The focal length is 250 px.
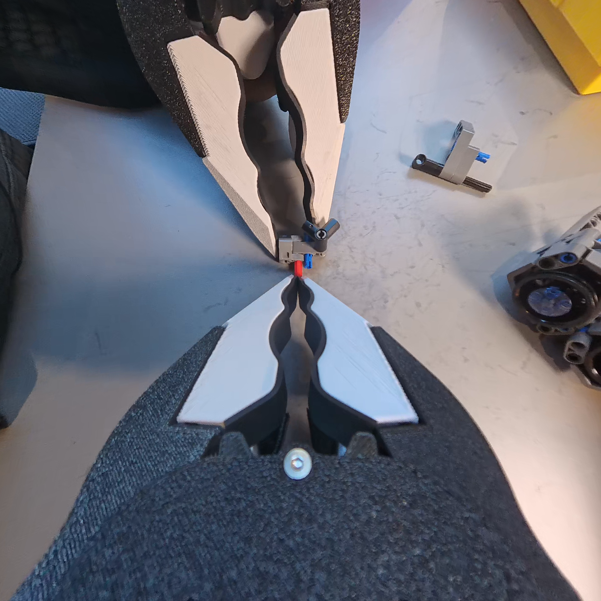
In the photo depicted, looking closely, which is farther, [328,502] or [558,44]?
[558,44]

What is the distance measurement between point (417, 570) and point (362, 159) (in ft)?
0.668

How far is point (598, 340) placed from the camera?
12.2cm

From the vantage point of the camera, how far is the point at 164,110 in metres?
0.193

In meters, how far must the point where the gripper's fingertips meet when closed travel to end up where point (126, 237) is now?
0.119

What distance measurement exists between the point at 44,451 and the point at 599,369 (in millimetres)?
286

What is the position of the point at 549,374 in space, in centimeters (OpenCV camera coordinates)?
(14.0, 4.2, 14.2)

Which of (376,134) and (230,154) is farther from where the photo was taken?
(376,134)

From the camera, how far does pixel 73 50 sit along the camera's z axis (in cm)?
18.2

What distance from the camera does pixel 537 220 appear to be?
16.8 cm

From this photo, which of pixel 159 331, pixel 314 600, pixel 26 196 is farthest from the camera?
pixel 26 196

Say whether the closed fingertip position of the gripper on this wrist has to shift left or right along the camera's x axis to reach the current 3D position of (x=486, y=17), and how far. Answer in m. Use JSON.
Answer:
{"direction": "right", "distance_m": 0.161}

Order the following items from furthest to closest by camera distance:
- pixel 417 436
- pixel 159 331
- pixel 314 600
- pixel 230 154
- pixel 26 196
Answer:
pixel 26 196 → pixel 159 331 → pixel 230 154 → pixel 417 436 → pixel 314 600

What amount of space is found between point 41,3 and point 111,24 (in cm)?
5.8

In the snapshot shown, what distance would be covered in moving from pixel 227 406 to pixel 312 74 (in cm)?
14.1

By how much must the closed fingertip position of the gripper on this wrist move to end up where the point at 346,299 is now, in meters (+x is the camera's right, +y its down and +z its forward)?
(0.028, 0.014, 0.002)

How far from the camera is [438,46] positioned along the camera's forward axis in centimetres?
21.0

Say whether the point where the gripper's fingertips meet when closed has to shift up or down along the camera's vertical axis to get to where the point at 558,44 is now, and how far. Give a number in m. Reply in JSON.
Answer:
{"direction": "up", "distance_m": 0.186}

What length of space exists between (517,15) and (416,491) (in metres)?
0.370

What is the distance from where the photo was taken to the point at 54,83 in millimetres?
188

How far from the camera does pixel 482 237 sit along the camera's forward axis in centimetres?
16.5

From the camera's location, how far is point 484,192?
171 millimetres

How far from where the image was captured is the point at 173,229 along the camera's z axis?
6.59 inches

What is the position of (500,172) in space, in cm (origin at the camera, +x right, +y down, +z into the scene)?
(14.1, -9.0, 17.8)

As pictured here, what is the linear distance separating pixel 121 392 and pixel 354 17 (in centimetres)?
21.4

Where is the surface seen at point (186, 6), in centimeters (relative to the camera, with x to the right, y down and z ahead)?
(-4.7, -12.0, 10.3)

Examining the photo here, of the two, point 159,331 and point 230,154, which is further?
point 159,331
